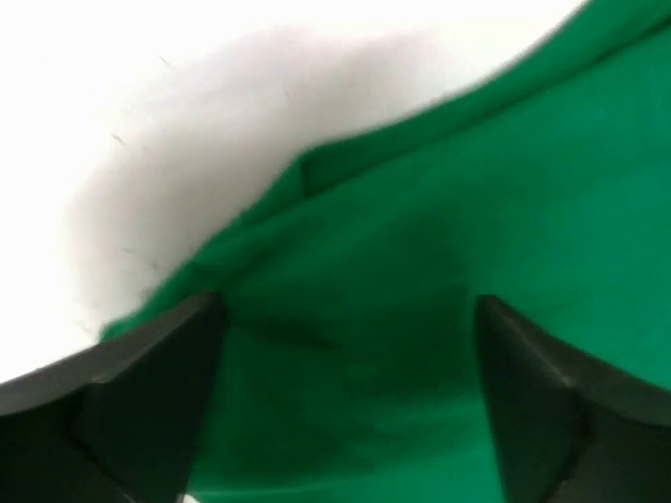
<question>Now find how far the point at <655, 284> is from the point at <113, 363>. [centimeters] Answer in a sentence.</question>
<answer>Measured in 3D, the distance from the point at <113, 363> to the point at <655, 284> is 17.2 cm.</answer>
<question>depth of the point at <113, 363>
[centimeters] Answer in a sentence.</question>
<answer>The point at <113, 363> has a depth from the camera of 9.6 cm.</answer>
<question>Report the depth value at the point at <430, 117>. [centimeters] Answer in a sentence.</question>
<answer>The point at <430, 117> lies at roughly 15.6 cm from the camera.</answer>
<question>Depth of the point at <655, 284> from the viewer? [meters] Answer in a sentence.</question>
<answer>The camera is separated from the point at <655, 284> by 0.179 m.</answer>
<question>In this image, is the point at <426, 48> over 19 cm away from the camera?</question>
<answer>No.</answer>
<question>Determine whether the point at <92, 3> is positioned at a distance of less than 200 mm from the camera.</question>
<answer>Yes.</answer>
